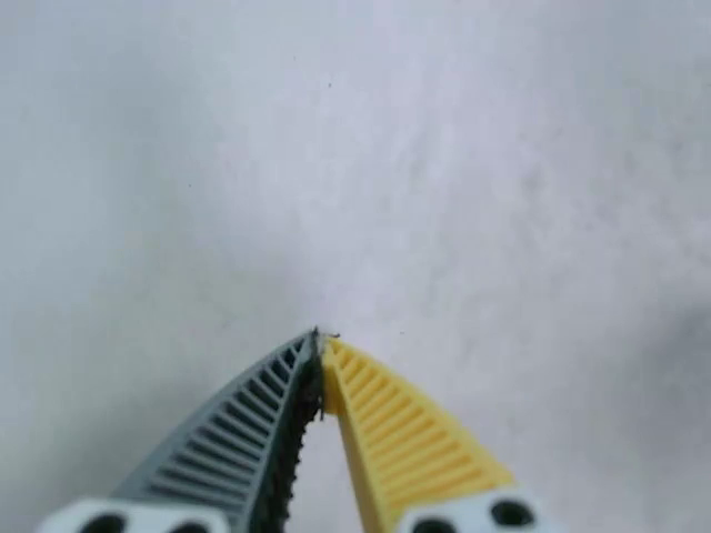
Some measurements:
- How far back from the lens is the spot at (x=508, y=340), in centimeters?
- Approximately 17.0 centimeters.
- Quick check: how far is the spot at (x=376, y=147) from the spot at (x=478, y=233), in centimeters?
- That's roughly 5.0 centimeters.
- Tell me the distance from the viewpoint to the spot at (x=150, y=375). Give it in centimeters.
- I'd estimate 17.5 centimeters.
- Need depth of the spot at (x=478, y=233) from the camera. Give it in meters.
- 0.180 meters.
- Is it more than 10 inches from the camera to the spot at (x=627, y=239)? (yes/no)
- No
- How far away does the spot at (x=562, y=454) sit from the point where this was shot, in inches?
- Looks like 6.3 inches.
